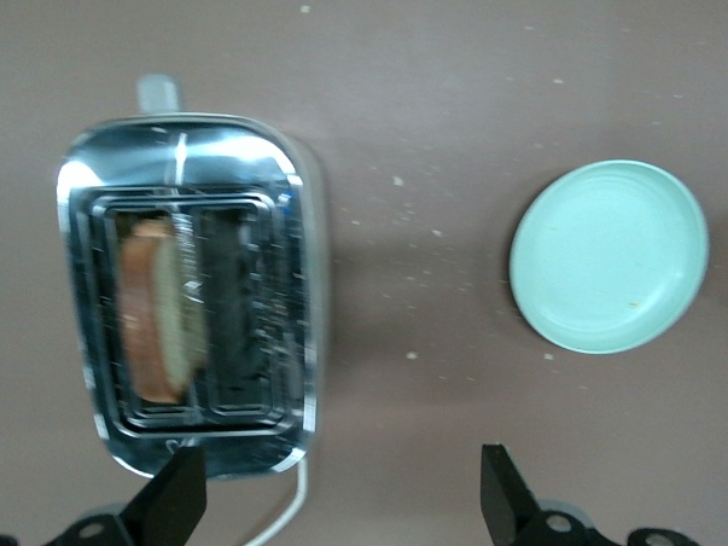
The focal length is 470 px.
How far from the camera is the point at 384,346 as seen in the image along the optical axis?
50.0cm

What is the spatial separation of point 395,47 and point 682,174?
318 mm

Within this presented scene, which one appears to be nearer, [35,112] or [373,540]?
[35,112]

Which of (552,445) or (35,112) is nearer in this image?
(35,112)

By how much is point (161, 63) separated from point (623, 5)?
0.437 metres

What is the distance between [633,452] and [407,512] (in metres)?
0.274

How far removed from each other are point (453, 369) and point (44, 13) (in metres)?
0.518

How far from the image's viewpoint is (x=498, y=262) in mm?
483

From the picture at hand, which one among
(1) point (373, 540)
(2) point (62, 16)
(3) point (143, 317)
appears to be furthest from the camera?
(1) point (373, 540)

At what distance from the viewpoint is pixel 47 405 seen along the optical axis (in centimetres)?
50.7

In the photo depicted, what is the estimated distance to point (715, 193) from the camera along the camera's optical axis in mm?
474

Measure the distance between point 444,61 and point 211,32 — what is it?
21.8 cm

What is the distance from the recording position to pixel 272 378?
313 mm

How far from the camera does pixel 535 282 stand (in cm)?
48.1

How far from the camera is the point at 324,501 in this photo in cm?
54.0

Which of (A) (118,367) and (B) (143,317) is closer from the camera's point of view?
(B) (143,317)

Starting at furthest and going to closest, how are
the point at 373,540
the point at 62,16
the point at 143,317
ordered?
the point at 373,540 > the point at 62,16 > the point at 143,317

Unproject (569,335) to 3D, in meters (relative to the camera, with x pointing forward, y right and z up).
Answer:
(0.490, 0.218, -0.066)

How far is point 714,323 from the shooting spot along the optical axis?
0.504m

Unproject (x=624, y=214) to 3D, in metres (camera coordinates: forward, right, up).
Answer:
(0.469, 0.266, 0.060)

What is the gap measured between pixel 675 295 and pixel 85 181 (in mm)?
535

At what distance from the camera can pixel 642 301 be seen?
1.603 feet

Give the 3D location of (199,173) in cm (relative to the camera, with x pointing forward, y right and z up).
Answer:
(27.9, -9.7, 5.9)
